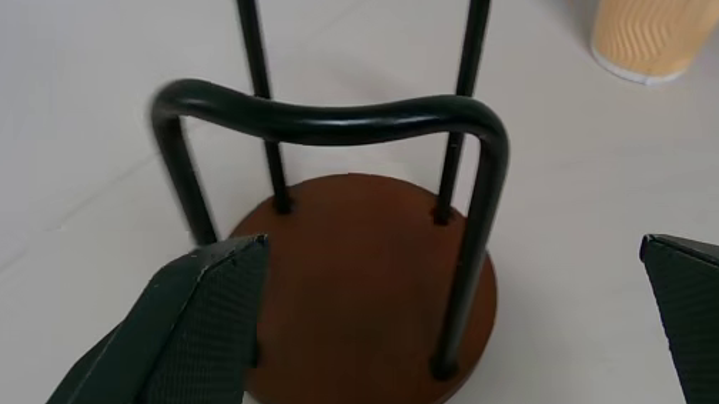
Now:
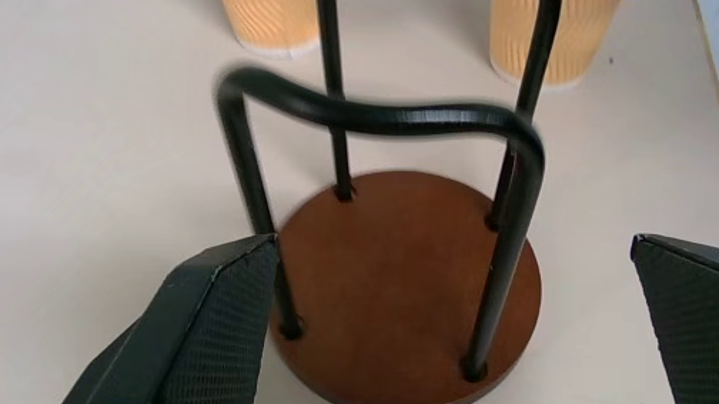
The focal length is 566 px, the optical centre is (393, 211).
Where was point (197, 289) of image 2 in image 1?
on the gripper
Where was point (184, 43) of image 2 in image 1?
[529, 39]
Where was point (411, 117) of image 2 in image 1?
moved
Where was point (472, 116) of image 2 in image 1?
moved
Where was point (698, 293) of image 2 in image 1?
on the gripper
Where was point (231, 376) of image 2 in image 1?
on the gripper
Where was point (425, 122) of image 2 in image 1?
moved
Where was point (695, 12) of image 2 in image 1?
out of view
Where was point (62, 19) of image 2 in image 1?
out of view
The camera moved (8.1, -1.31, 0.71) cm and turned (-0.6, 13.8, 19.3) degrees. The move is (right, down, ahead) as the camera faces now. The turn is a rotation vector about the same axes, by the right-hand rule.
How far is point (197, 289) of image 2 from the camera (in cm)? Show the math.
Same point in image 1: it moves with the camera, so can't triangulate
Estimated depth ≈ 7.3 cm
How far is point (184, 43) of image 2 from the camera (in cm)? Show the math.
Same point in image 1: (529, 39)
Lens distortion: small
With the camera's turn undone = (529, 39) rotated by (0.6, -13.8, -19.3) degrees = (329, 23)
Shift in x = 329 - 184 = 145 px
Pixels from centre = 329 - 393 = -64 px
Depth = (focal length × move right - pixels from centre × move ahead) / shift = (566 × 8.1 - (-64) × 0.71) / 145 = (4584.6 - (-45.44)) / 145 = 4630.04 / 145 = 31.9 cm
